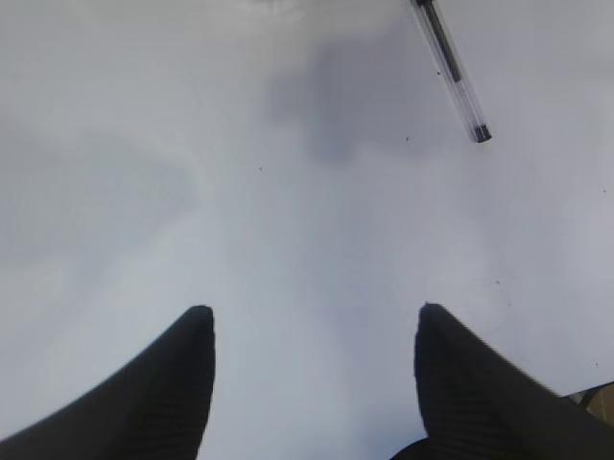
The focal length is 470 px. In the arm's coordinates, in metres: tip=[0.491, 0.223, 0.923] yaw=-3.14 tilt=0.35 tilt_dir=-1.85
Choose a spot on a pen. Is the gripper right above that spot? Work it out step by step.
Pen: at (432, 23)
Going straight down, the gripper lands at: (286, 262)
Offset right in the image ≈ 0.079 m
Offset up in the image ≈ 0.133 m
Image right, in the arm's axes = (cos(yaw), sin(yaw)) = (cos(-3.14), sin(-3.14)) = (-1.000, -0.002)
Image up, in the arm's axes = (-sin(yaw), cos(yaw)) = (0.002, -1.000)
Move = offset right * image right + offset up * image up = 0.079 * (-1.000, -0.002) + 0.133 * (0.002, -1.000) = (-0.079, -0.133) m
Goal = tip + move = (0.491, 0.223) + (-0.079, -0.133) = (0.412, 0.090) m
Length of the move = sqrt((-0.079)^2 + (-0.133)^2) = 0.155 m
Lined up (within 0.02 m)? 0.155 >= 0.02, so no
